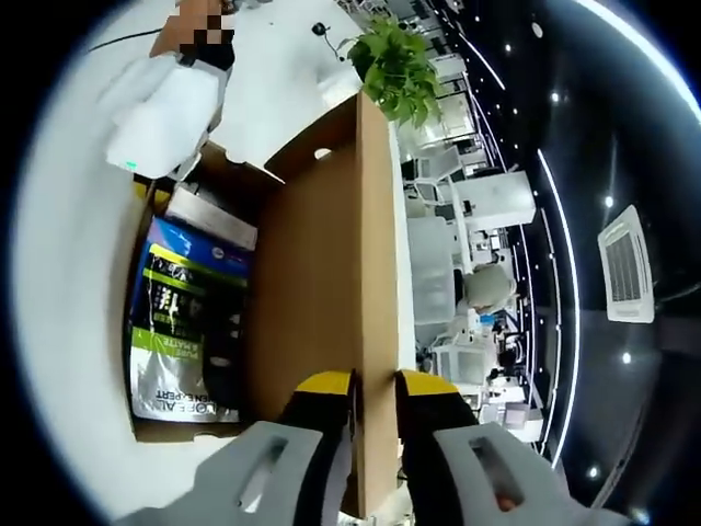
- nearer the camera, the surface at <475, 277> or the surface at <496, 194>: The surface at <475, 277>.
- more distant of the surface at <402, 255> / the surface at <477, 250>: The surface at <477, 250>.
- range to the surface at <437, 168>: 7 ft.
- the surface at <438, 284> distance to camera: 3 ft.
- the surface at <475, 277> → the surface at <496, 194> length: 10 ft.
